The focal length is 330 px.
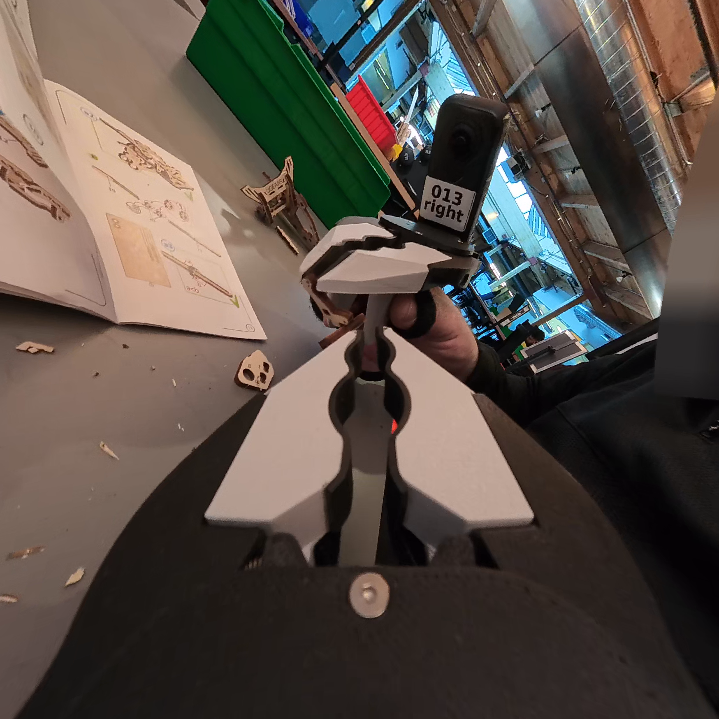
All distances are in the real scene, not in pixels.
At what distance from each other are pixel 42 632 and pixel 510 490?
0.12 metres

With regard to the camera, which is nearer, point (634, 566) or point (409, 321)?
point (634, 566)

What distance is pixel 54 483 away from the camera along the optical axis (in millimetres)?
104

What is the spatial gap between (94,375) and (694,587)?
0.984 feet

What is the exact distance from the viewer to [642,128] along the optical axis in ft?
9.66

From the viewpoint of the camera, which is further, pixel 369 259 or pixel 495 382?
pixel 495 382

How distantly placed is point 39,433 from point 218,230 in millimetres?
190

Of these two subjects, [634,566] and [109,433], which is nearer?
[634,566]

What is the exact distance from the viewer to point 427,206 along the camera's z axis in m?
0.25

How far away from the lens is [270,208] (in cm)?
32.8

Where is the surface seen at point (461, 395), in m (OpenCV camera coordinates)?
(0.029, 0.010, 0.093)

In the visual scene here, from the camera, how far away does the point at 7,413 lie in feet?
0.34

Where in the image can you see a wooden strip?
(339, 334)

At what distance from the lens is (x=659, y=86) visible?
308.8 cm

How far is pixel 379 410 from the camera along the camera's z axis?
307mm

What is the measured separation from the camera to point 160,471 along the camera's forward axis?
0.13 meters

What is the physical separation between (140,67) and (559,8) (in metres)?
4.55

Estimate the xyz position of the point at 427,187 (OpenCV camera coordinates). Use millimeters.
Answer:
(52, -127, 245)
